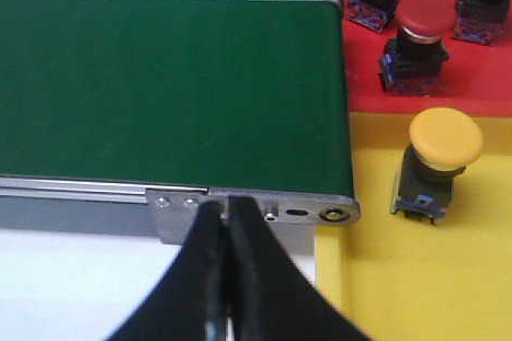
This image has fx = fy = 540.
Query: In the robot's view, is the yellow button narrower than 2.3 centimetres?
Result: no
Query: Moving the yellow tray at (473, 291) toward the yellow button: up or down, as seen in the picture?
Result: up
